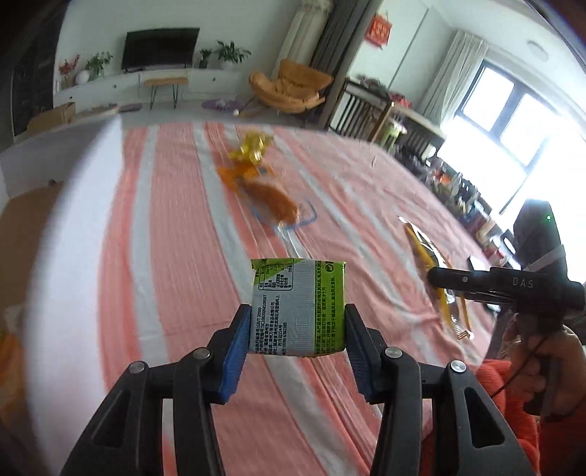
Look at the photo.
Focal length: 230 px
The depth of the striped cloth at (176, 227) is 26cm.
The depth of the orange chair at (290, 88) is 191cm.
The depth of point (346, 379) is 20cm.
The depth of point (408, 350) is 24cm.
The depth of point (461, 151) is 245cm.
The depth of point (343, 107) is 220cm.
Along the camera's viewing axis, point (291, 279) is 12cm out.
